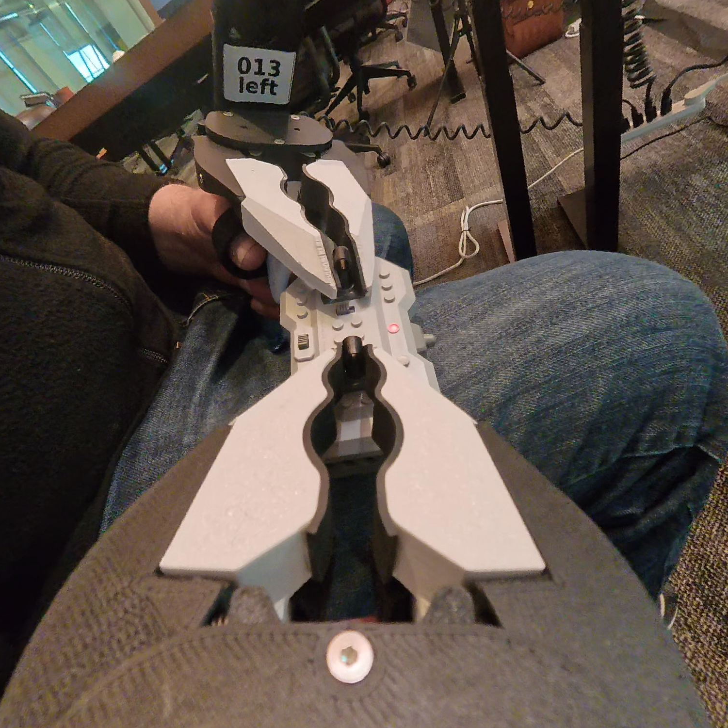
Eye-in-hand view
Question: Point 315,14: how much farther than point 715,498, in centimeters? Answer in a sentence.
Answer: Behind point 715,498, at a greater camera distance, sits point 315,14, by 25.5 centimetres.

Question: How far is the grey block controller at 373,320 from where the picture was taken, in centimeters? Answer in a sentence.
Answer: The depth of the grey block controller at 373,320 is 16.7 centimetres.

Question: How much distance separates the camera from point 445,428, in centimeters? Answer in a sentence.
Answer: The camera is separated from point 445,428 by 9.3 centimetres.

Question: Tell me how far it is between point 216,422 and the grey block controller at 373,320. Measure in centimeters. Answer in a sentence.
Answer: The distance from point 216,422 to the grey block controller at 373,320 is 10.2 centimetres.

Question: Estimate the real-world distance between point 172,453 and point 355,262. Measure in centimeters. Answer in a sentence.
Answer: From point 172,453 to point 355,262 it is 13.2 centimetres.

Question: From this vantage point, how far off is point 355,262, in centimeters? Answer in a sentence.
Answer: Along the camera's viewing axis, point 355,262 is 17.1 centimetres out.

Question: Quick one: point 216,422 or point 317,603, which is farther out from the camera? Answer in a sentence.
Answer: Comparing point 216,422 and point 317,603, the more distant object is point 216,422.

